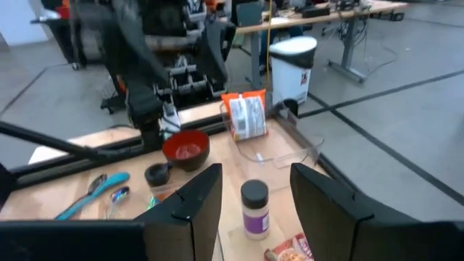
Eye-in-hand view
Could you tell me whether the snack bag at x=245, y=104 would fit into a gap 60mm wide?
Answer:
no
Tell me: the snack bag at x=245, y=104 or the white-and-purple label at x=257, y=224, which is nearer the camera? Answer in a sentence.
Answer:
Between the snack bag at x=245, y=104 and the white-and-purple label at x=257, y=224, the one closer to the camera is the white-and-purple label.
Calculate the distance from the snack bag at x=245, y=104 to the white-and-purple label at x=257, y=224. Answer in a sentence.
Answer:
The segment joining the snack bag at x=245, y=104 and the white-and-purple label at x=257, y=224 has a length of 308mm.
